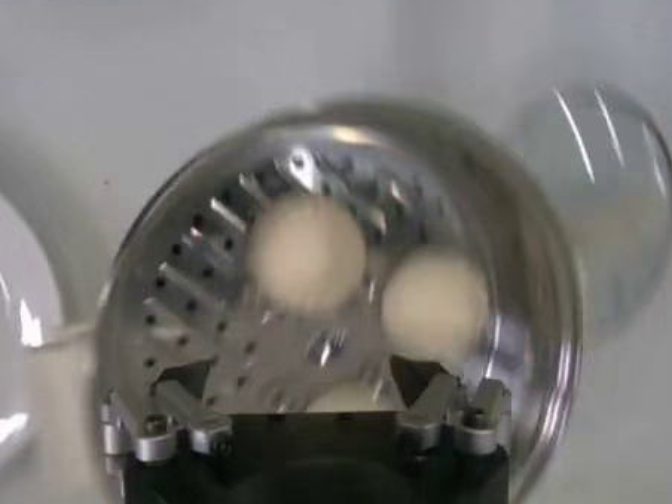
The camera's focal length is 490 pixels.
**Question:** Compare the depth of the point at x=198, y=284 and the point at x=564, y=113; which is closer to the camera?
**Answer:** the point at x=198, y=284

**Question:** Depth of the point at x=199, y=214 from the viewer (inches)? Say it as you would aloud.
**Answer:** twelve inches

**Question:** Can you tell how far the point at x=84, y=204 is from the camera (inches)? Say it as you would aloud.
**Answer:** sixteen inches

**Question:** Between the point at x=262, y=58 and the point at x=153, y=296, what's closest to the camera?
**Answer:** the point at x=153, y=296

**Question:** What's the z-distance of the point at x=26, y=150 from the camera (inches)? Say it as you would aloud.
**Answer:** fifteen inches

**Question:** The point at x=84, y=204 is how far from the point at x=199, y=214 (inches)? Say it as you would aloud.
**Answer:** seven inches

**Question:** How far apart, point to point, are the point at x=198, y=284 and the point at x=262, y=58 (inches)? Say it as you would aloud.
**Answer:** ten inches

